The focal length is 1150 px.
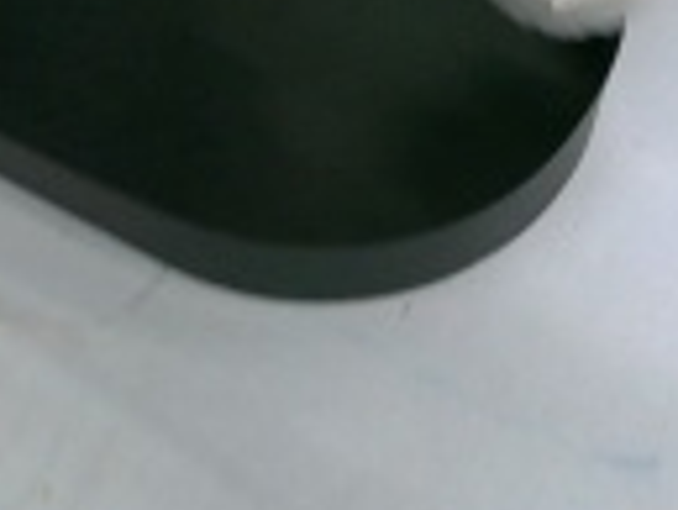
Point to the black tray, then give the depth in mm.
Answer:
[134,207], 263 mm

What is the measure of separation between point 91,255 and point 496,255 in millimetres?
99

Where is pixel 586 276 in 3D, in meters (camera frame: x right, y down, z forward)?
(0.057, 0.004, 0.287)

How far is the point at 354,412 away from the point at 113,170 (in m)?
0.088

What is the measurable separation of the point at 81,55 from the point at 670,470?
0.590 feet

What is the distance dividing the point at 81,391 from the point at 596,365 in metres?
0.118

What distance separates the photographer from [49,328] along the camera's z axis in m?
0.276

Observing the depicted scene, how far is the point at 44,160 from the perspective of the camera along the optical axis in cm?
26.6

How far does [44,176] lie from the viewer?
0.274m

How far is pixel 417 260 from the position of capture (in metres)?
0.267

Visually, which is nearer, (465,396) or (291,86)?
(465,396)

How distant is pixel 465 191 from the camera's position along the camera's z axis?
295 millimetres

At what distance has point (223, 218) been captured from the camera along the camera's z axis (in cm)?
29.0

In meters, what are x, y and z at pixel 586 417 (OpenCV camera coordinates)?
(0.053, 0.035, 0.271)

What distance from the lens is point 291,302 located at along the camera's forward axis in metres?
0.281

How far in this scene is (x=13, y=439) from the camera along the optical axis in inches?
10.36
